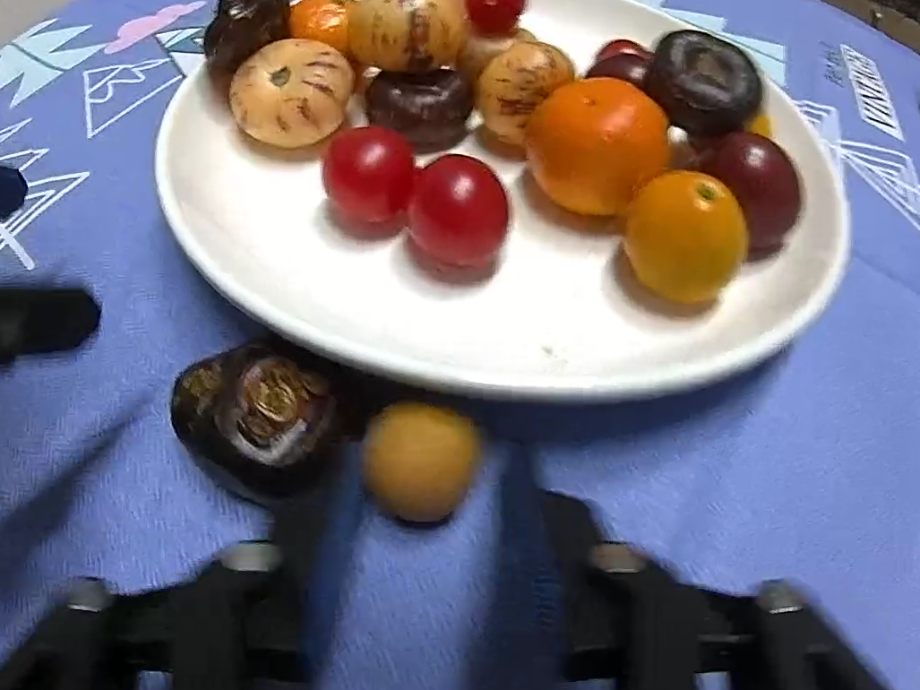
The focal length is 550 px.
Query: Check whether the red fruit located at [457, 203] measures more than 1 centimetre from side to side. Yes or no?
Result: yes
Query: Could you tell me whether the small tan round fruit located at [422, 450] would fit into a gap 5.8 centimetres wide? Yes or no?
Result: yes
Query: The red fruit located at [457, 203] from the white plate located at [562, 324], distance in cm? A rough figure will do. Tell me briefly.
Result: Roughly 4 centimetres in a straight line.
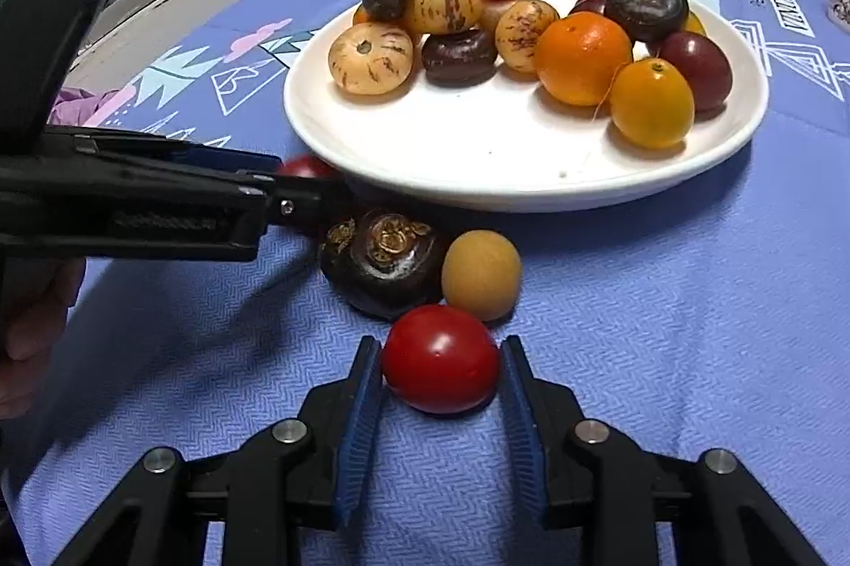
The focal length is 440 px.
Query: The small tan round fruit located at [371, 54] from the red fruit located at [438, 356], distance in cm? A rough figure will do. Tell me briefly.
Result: Roughly 17 centimetres in a straight line.
